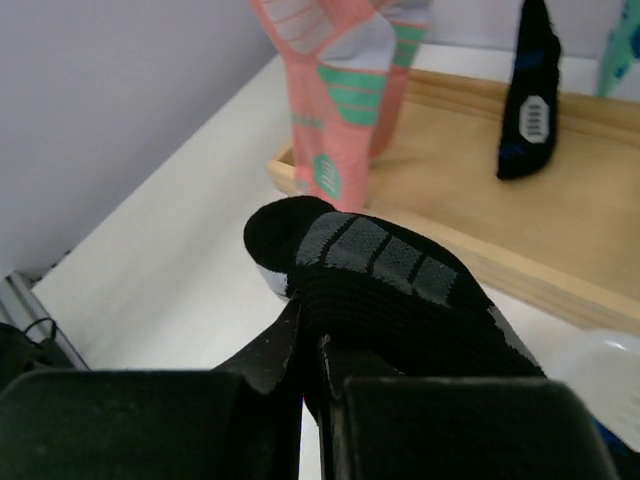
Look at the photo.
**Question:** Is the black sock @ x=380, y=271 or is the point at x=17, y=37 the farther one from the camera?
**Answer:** The point at x=17, y=37.

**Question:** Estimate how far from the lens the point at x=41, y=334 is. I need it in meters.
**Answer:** ~0.541m.

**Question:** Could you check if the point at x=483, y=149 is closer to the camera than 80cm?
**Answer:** Yes.

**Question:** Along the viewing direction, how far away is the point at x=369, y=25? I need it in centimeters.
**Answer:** ~28.3cm.

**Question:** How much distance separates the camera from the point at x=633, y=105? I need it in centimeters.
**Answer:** ~39.5cm.

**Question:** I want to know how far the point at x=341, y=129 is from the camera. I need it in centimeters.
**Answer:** ~34.5cm.

